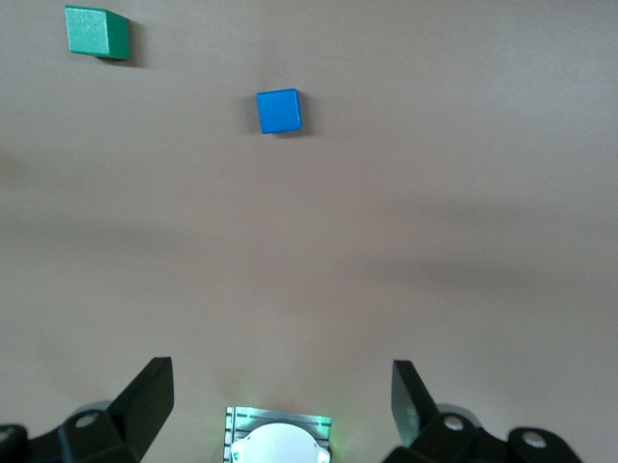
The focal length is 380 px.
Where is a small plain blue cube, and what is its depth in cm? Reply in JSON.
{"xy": [277, 105], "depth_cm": 46.0}
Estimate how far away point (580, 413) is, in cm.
66.4
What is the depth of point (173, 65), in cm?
48.7
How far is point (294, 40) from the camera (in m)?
0.477
